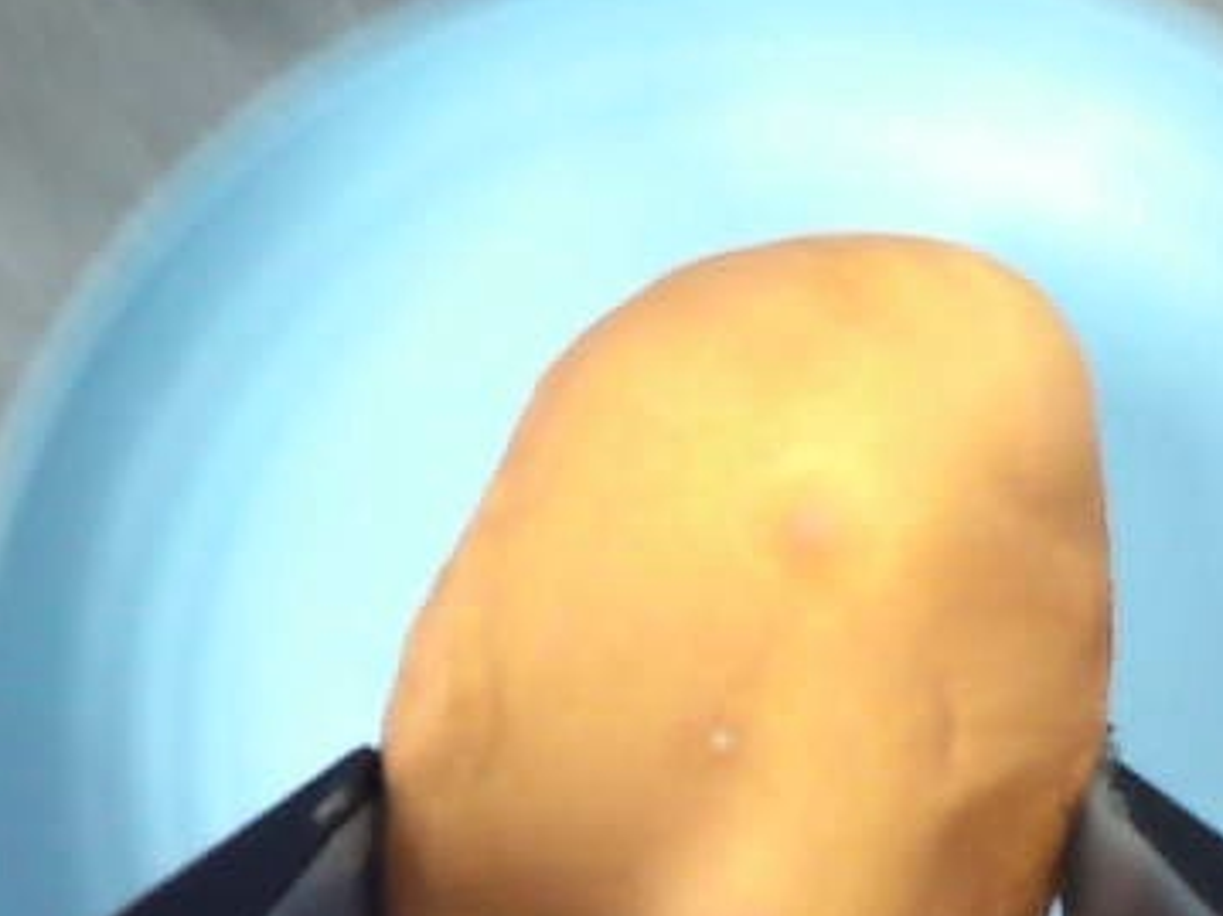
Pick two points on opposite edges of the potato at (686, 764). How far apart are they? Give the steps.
Physical span ≈ 5.4 cm
Endpoints: (386, 761), (1091, 770)
Span in the image = √((1091 - 386)² + (770 - 761)²) = 705 px
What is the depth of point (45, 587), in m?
0.200
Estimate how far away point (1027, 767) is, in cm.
11.1
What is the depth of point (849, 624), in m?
0.104
